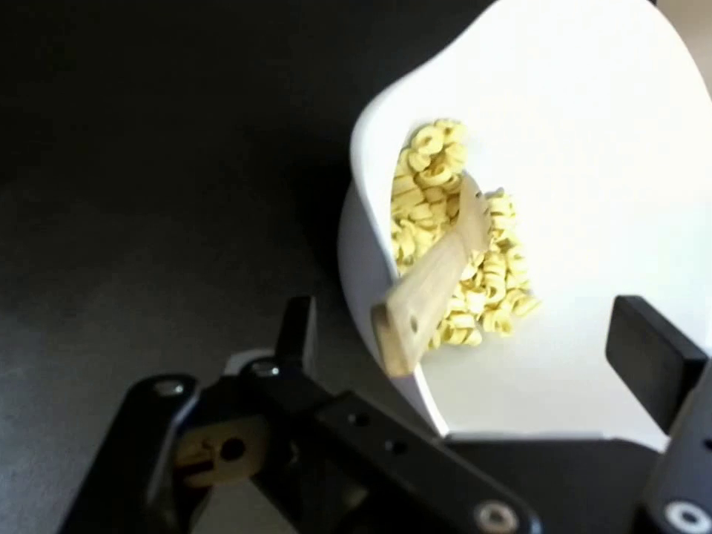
Q: Is pixel (x=171, y=148) nearer than 10 centimetres to the camera or not?
A. No B. Yes
A: A.
Q: camera to pixel (x=16, y=233) distance pls
A. 44.5 centimetres B. 28.9 centimetres
A: B.
Q: depth check: pixel (x=468, y=145) beyond pixel (x=199, y=438)?
A. Yes B. No
A: A.
Q: Could you estimate how far pixel (x=560, y=82) is from the camera?
A. 14.7 centimetres B. 59.1 centimetres C. 23.3 centimetres D. 37.1 centimetres
A: D.
Q: Say the depth of pixel (x=685, y=366).
A. 7.6 centimetres B. 12.2 centimetres
A: B.
Q: For the log: distance between pixel (x=16, y=233) and pixel (x=199, y=438)?
A. 131.2 centimetres B. 42.4 centimetres C. 74.6 centimetres D. 24.1 centimetres
A: D.
Q: Tell me the distance from the camera to pixel (x=21, y=118).
A. 19.7 centimetres B. 28.9 centimetres C. 42.4 centimetres
A: B.
